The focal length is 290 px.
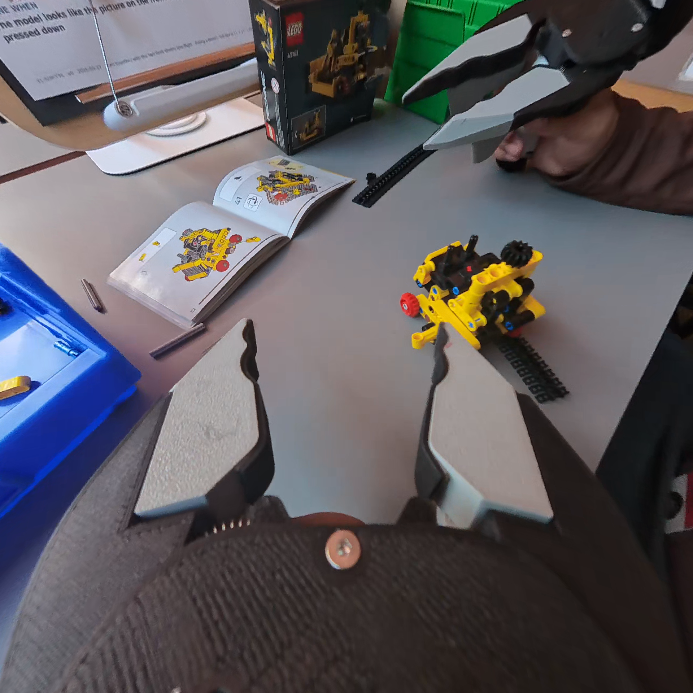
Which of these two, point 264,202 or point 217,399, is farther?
point 264,202

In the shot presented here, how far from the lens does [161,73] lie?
26.9cm

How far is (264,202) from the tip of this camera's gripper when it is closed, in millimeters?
191

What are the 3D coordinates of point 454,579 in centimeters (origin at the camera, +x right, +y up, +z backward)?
(1.7, -3.7, -4.6)

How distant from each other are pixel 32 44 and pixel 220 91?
13.6 centimetres

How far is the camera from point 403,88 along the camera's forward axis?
0.402 meters

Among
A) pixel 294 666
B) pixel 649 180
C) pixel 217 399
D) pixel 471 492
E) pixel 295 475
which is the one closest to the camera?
pixel 294 666

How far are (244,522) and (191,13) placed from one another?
0.431 meters

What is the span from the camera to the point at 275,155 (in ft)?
1.160

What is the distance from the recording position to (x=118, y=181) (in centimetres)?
32.5

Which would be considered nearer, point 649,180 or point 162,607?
point 162,607

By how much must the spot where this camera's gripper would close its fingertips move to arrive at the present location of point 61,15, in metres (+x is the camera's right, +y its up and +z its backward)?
(-0.221, 0.242, -0.073)

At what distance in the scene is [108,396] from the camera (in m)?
0.152

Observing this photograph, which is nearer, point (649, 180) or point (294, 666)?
point (294, 666)

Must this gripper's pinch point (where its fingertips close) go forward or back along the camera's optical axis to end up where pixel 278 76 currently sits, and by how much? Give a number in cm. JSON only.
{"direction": "forward", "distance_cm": 13.2}

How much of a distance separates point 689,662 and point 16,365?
18.29 inches

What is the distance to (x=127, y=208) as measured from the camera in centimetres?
29.7

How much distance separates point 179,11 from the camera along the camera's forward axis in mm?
269

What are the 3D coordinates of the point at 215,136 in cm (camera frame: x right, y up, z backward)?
(-16.8, 26.9, -37.3)

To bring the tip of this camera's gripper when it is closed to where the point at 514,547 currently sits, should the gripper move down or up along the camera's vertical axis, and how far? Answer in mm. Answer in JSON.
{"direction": "down", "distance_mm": 52}

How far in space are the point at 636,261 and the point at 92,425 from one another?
1.375 ft

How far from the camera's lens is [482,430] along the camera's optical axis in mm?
76

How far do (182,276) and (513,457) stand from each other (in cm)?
24.8

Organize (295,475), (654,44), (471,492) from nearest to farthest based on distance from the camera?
(471,492)
(295,475)
(654,44)

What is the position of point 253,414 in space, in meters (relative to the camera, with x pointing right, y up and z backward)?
(-0.026, -0.019, -0.080)

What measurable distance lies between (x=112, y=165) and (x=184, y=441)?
1.372ft

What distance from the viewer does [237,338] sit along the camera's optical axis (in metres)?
0.113
